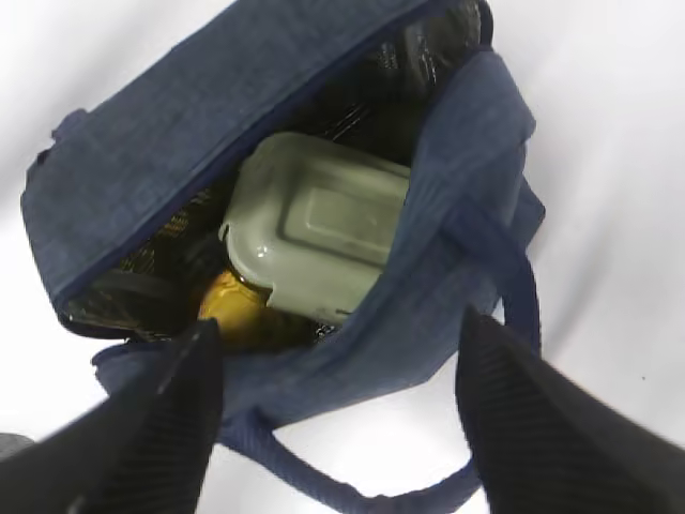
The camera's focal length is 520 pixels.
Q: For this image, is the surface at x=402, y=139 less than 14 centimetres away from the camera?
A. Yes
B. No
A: B. No
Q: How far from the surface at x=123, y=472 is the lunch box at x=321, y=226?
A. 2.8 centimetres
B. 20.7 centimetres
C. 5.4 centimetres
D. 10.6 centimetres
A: B. 20.7 centimetres
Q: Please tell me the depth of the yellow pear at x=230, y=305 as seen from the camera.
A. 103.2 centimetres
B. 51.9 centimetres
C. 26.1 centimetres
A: C. 26.1 centimetres
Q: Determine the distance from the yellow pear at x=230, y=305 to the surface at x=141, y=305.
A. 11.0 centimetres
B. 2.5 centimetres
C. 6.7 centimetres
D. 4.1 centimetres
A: C. 6.7 centimetres
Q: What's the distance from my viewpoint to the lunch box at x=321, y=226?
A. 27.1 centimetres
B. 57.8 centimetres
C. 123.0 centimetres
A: A. 27.1 centimetres
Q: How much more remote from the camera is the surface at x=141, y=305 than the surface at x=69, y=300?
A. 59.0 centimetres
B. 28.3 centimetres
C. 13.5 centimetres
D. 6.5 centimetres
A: D. 6.5 centimetres
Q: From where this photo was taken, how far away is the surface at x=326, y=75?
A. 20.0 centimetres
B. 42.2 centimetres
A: A. 20.0 centimetres
